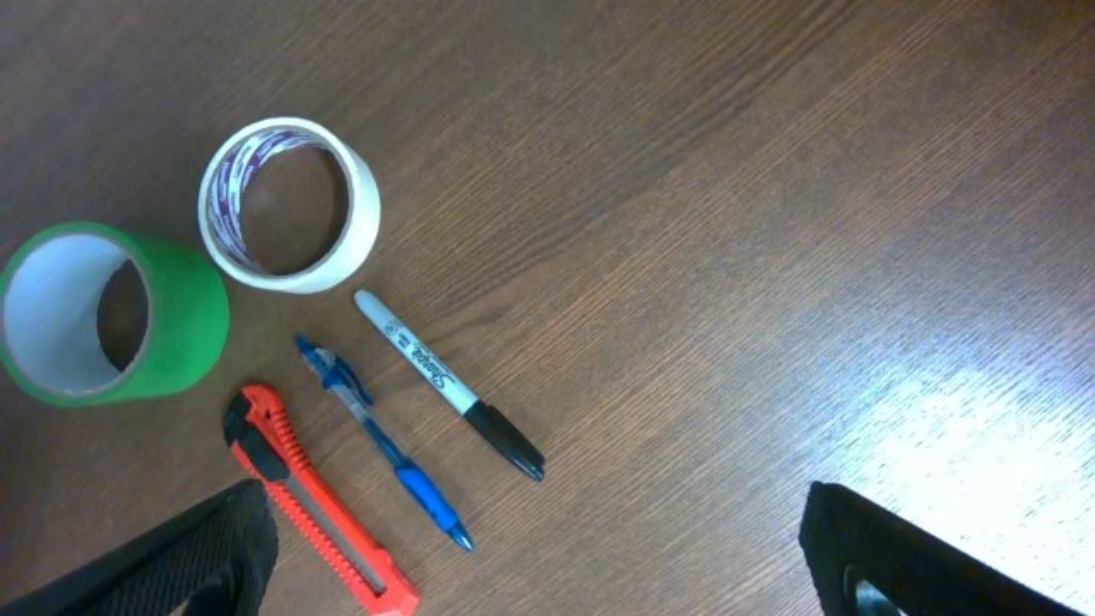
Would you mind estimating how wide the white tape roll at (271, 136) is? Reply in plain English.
The physical width of the white tape roll at (271, 136) comes out to 3.7 in.
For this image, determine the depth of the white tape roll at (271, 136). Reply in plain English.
The depth at the white tape roll at (271, 136) is 11.6 in.
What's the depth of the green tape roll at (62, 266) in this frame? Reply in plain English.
Relative to the camera, the green tape roll at (62, 266) sits at a depth of 11.2 in.
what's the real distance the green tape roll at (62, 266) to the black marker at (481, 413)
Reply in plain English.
The Euclidean distance from the green tape roll at (62, 266) to the black marker at (481, 413) measures 9.0 in.
